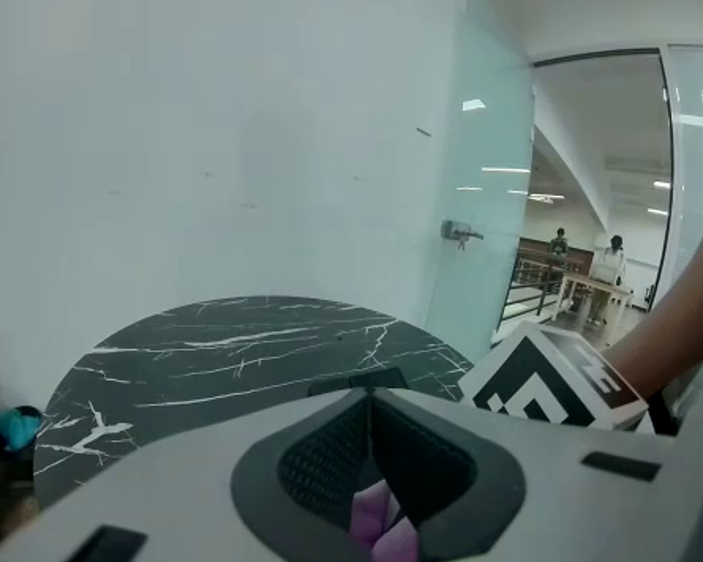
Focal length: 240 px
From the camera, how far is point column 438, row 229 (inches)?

40.7 inches

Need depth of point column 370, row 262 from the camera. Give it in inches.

36.1 inches

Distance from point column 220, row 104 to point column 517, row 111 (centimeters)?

157.1 centimeters

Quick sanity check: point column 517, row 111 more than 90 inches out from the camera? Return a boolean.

false

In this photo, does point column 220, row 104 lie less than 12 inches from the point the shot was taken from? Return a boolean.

false

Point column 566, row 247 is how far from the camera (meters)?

3.370 meters

